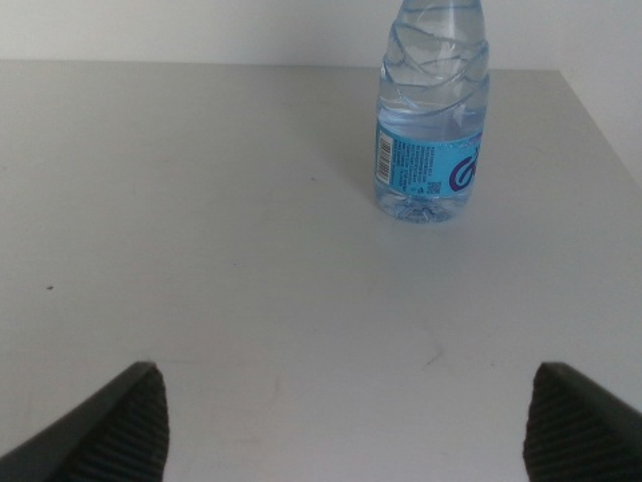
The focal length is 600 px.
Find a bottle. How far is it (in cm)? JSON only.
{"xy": [432, 95], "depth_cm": 33.8}
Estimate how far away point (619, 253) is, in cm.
37.2
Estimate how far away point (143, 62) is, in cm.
62.3
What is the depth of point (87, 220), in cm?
40.1
